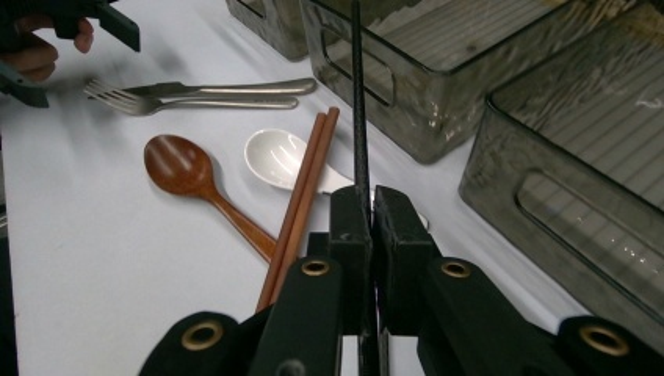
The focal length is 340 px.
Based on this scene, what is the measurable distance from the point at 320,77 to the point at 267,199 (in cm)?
12.8

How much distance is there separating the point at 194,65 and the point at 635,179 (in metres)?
0.380

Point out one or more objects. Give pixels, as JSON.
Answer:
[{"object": "black chopstick", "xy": [359, 101]}]

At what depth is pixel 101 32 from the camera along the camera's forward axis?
1.390ft

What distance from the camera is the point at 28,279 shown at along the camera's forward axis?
224 millimetres

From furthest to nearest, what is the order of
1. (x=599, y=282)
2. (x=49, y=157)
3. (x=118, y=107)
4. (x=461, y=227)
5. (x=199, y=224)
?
(x=118, y=107)
(x=49, y=157)
(x=199, y=224)
(x=461, y=227)
(x=599, y=282)

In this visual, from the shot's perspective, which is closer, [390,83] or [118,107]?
[390,83]

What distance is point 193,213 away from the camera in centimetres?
23.9

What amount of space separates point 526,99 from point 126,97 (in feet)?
1.107

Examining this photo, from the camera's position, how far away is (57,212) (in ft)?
0.841

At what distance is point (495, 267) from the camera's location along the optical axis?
0.191 m

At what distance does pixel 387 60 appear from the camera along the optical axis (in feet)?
0.671

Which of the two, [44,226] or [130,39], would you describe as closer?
[44,226]

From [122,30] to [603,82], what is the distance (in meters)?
0.395

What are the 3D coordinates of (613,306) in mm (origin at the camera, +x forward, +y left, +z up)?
(157, -131, -55)

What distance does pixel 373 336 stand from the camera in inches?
3.11

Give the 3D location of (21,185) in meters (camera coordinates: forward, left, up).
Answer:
(0.279, 0.256, 0.002)

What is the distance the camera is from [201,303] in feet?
0.652
